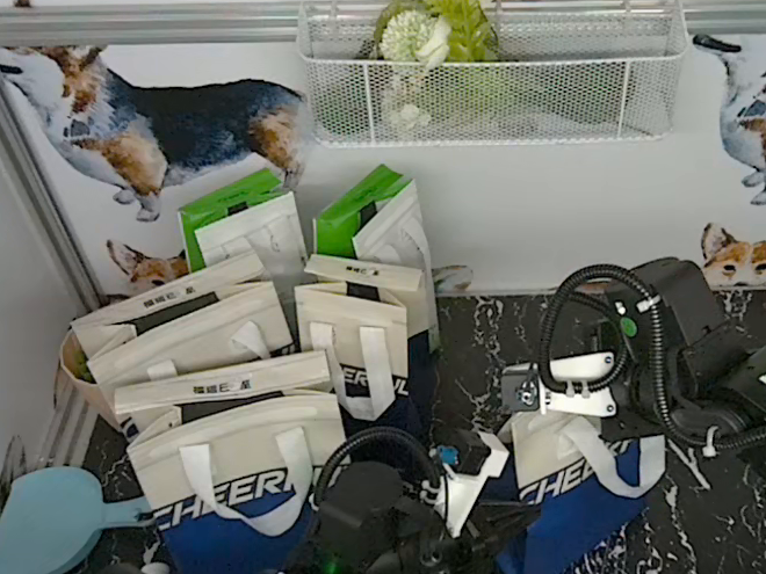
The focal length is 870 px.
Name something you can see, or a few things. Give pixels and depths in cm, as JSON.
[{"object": "dark blue white bag", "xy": [351, 315], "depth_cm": 86.7}, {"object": "blue white bag", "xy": [236, 315], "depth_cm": 88.1}, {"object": "blue white bag", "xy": [229, 466], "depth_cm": 82.4}, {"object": "green white takeout bag", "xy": [255, 220], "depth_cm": 96.5}]
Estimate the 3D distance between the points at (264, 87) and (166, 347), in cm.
35.6
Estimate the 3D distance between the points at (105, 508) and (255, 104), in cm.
51.0
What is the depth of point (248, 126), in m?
1.064
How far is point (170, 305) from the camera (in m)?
0.854
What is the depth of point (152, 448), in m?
0.767
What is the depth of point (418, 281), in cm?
86.5
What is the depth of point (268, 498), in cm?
85.1
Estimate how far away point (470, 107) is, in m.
0.895
